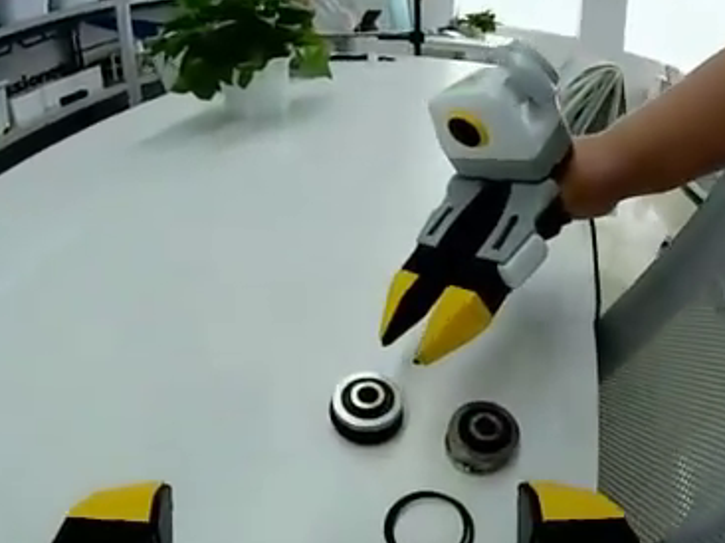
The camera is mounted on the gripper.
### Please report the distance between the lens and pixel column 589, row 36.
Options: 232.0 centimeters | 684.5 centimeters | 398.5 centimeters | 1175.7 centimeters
398.5 centimeters

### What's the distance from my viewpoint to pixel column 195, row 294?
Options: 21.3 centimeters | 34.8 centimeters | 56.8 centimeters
34.8 centimeters

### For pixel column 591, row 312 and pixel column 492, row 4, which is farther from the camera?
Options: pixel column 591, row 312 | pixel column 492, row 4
pixel column 492, row 4

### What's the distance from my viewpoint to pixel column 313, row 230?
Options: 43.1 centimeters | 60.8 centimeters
43.1 centimeters

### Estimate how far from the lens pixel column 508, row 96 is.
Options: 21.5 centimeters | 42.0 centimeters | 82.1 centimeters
21.5 centimeters

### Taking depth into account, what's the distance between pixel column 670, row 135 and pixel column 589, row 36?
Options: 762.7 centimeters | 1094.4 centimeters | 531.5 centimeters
531.5 centimeters

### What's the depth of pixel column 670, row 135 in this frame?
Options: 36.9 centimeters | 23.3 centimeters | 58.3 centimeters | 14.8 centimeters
23.3 centimeters

